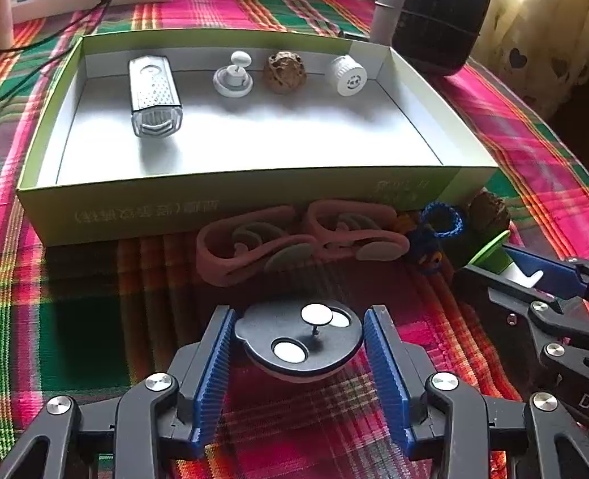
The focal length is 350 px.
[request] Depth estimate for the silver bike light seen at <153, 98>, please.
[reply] roughly 16.1 centimetres
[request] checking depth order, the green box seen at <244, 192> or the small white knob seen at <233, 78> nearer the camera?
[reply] the green box
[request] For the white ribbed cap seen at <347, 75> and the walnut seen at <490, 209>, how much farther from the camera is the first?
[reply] roughly 4.9 centimetres
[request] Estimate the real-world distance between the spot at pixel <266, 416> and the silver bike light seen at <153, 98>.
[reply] roughly 15.7 centimetres
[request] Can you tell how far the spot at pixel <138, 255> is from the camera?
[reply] roughly 13.5 centimetres
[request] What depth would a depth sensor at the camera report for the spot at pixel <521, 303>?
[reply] roughly 12.3 centimetres
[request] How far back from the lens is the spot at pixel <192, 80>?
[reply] roughly 21.5 centimetres
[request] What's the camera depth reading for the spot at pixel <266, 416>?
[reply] roughly 11.2 centimetres
